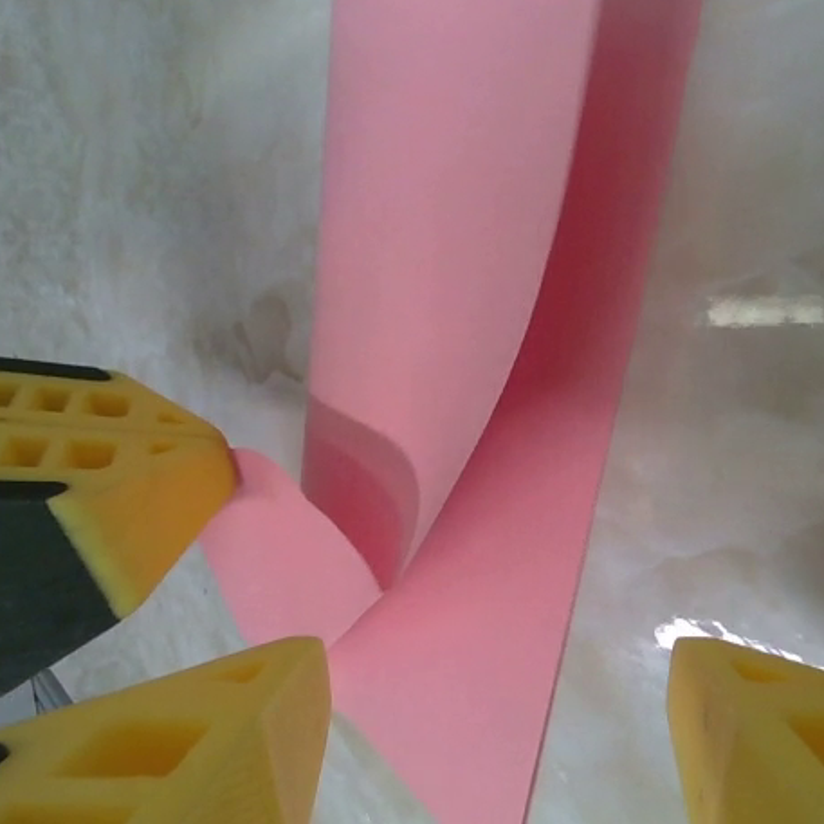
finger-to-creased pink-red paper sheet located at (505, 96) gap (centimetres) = 9.7
